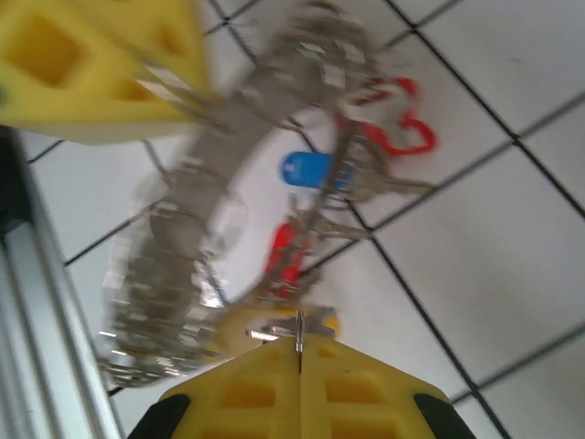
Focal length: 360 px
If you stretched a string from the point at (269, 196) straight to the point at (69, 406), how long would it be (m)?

Around 0.20 metres, point to point.

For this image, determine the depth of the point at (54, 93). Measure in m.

It's roughly 0.06 metres from the lens.

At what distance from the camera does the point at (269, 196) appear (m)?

Maybe 0.24 metres.

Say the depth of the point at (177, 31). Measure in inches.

Around 3 inches.

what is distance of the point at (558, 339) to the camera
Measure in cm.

Close to 18 centimetres.

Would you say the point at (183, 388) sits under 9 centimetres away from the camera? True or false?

true

